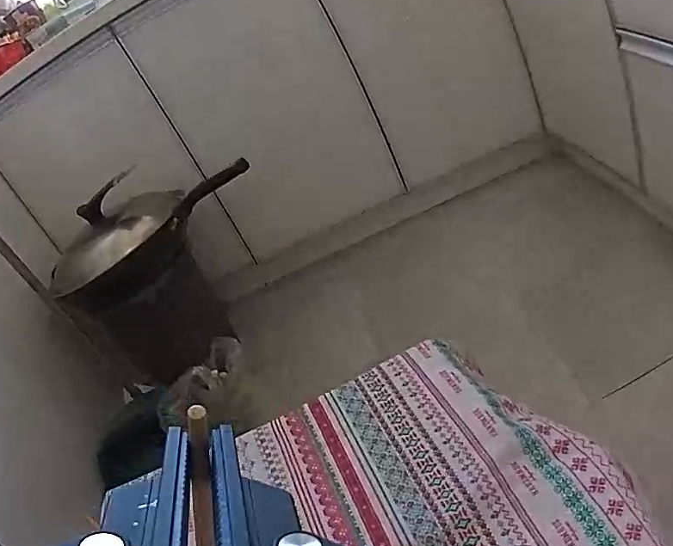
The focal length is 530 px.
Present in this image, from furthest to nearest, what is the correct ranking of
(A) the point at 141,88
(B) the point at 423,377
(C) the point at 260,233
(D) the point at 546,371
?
(C) the point at 260,233 → (A) the point at 141,88 → (D) the point at 546,371 → (B) the point at 423,377

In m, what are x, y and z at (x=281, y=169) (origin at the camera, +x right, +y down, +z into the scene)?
(-0.115, -0.228, 1.158)

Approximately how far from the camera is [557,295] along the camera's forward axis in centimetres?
93.5

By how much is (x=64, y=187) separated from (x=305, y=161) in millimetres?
541

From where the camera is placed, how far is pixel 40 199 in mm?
1053

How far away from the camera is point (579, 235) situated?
3.378 ft

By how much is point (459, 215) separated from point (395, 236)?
167 mm

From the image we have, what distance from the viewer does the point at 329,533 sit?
438mm

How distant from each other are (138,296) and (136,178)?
30.8 cm

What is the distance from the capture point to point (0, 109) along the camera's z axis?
0.94 metres

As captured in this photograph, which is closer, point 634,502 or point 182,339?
point 634,502

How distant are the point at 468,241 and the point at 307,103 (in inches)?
17.98

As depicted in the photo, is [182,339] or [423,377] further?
[182,339]

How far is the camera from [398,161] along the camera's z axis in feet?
3.97

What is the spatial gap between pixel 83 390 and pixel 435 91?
100.7cm

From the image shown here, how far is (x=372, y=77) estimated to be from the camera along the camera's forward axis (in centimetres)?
109.3

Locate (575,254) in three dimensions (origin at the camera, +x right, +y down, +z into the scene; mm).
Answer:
(488, -45, 996)

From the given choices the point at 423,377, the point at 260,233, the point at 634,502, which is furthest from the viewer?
the point at 260,233

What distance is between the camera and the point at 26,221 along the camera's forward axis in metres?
1.04

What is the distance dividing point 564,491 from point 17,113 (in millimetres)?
1157

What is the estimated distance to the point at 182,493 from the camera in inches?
3.51

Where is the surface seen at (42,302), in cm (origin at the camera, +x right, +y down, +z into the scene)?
(-60.7, 5.5, 98.2)

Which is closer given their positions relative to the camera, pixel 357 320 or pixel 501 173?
pixel 357 320
